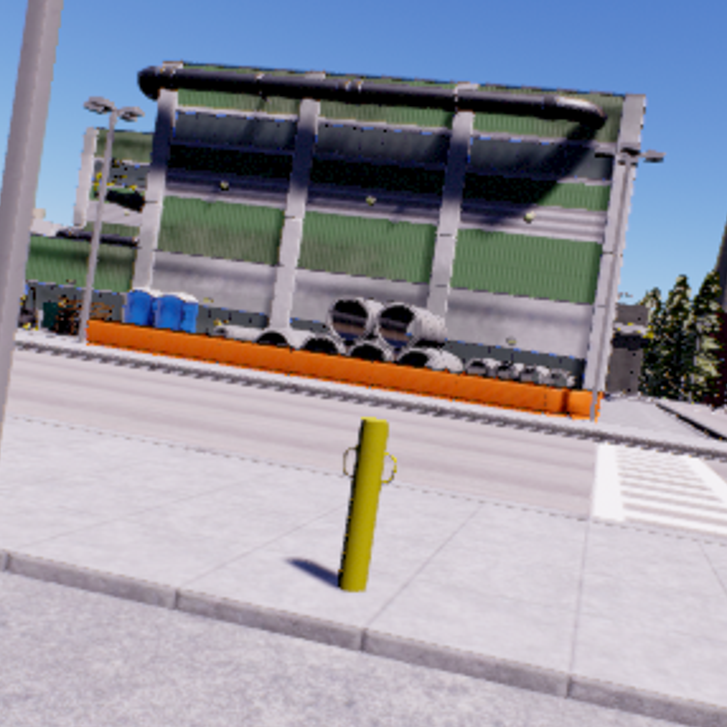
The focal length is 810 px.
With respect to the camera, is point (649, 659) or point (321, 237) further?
point (321, 237)

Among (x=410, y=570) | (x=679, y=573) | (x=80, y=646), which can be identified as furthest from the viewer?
(x=679, y=573)

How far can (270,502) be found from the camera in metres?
8.30

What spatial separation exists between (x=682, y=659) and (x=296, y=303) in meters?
37.6

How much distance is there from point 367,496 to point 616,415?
3758 cm

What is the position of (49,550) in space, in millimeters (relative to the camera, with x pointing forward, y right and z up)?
(5831, -2124, -1275)

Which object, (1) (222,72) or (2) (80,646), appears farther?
(1) (222,72)

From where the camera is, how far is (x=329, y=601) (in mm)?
5423

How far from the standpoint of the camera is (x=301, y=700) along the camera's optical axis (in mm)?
4253

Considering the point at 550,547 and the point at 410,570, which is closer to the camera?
the point at 410,570

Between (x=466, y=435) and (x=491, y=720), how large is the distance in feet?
53.5

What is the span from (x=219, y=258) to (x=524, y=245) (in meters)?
15.7

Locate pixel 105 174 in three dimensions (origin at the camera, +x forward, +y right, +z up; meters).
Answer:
(34.66, -10.49, 7.89)

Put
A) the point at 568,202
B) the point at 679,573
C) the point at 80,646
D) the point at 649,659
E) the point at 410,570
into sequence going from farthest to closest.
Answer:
the point at 568,202 → the point at 679,573 → the point at 410,570 → the point at 649,659 → the point at 80,646

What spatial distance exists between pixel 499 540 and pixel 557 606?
1.95 meters

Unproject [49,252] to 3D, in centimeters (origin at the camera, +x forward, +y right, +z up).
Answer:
(4616, -1691, 612)

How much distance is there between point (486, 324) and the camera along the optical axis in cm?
3905

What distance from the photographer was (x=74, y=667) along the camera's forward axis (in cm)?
437

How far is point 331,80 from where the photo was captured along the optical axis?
39980 millimetres

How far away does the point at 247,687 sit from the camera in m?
4.34

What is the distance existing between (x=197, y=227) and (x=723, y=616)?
40.2m

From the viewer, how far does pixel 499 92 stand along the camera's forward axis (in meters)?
37.5

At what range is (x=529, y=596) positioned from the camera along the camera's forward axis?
6.08 meters
